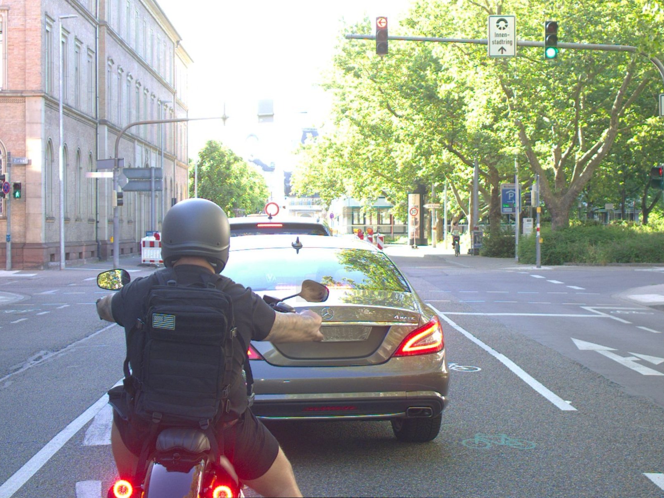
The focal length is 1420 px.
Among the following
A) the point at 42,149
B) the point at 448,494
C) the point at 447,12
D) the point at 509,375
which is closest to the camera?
the point at 448,494

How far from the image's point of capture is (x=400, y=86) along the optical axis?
75.4 m

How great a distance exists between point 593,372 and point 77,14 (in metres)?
36.4

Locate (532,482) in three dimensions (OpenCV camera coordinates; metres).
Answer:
(1.21, 1.40, 8.58)

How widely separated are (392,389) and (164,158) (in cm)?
6978

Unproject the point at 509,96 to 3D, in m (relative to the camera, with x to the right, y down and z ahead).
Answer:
(6.96, -5.92, 55.65)

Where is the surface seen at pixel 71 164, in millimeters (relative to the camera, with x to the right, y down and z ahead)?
(-9444, -3059, 51423)

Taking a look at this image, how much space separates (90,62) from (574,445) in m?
48.8

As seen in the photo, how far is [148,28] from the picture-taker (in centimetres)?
7130

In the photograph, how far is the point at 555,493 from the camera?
8.20m

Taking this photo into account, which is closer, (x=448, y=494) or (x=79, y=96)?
(x=448, y=494)

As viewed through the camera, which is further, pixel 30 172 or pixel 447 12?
pixel 447 12

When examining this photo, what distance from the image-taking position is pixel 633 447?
9.95 metres

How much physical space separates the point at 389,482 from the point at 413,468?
1.53 ft

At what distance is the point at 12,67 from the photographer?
160 ft

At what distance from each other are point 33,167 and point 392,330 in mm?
41003

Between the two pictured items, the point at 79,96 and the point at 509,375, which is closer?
the point at 509,375

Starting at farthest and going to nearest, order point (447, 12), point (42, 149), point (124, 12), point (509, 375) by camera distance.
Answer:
1. point (124, 12)
2. point (447, 12)
3. point (42, 149)
4. point (509, 375)

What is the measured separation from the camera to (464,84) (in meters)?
60.6

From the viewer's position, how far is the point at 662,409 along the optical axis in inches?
473

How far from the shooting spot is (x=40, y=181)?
48240 mm

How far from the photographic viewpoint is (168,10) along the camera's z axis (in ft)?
258

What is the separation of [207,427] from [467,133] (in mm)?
65430
